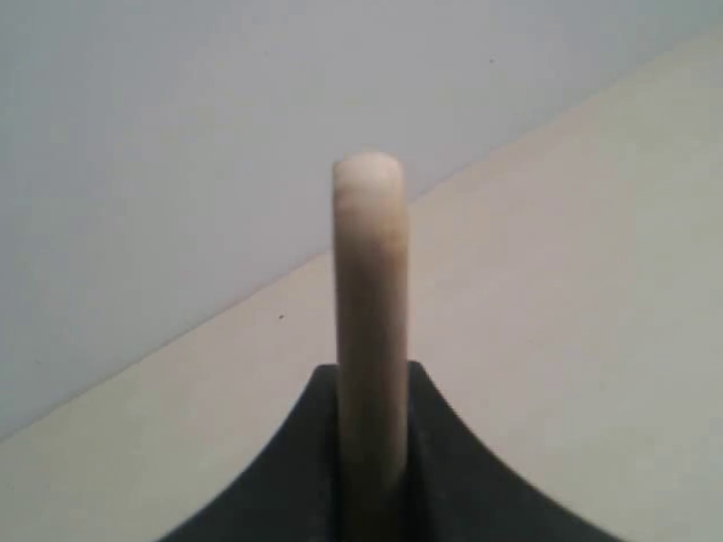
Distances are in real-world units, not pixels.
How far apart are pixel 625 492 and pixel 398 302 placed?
8.02 inches

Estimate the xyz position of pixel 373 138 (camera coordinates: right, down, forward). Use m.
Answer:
(0.011, -0.117, 0.493)

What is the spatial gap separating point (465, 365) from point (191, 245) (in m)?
0.263

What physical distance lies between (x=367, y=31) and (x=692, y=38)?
13.51 inches

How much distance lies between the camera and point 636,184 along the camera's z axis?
39.9 centimetres

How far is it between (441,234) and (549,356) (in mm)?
169

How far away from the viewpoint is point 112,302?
47.5 centimetres

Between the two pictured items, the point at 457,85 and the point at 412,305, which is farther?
the point at 457,85

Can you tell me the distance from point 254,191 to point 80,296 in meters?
0.164

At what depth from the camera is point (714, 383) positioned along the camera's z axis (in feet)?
0.839

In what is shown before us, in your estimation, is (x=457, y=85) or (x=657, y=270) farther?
(x=457, y=85)

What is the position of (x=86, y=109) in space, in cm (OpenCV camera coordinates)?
(-20.0, -11.8, 41.0)

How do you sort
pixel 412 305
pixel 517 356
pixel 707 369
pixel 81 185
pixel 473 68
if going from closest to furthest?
1. pixel 707 369
2. pixel 517 356
3. pixel 412 305
4. pixel 81 185
5. pixel 473 68

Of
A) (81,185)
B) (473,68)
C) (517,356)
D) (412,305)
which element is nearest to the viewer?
(517,356)

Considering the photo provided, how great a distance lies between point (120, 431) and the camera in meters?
0.422

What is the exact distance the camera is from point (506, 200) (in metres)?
0.454

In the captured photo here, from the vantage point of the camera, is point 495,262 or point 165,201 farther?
point 165,201

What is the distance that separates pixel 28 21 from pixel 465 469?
0.427 meters

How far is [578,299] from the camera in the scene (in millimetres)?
332

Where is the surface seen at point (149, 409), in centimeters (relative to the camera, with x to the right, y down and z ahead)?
(-15.9, 10.4, 43.1)

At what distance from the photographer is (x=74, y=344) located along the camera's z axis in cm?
47.9

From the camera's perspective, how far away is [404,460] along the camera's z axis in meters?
0.089

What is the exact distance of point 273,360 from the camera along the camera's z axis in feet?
1.359
